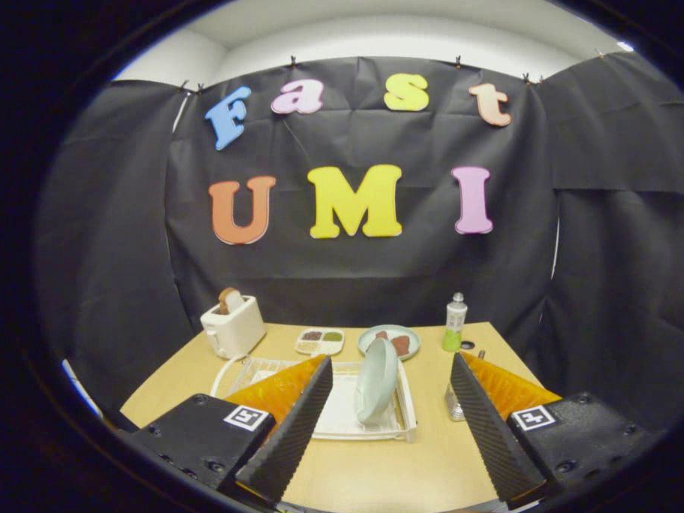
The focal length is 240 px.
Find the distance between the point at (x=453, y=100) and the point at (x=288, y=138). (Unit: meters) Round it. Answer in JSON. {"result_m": 0.70}
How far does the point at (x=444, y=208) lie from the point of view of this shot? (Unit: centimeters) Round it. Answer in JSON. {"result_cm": 83}
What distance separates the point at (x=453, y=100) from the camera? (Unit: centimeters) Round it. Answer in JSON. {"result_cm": 72}
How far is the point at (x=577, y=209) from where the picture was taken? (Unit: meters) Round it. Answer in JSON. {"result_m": 0.58}
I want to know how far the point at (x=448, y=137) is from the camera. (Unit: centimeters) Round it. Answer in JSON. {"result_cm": 77}
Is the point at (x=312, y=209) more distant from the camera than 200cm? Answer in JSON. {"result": false}
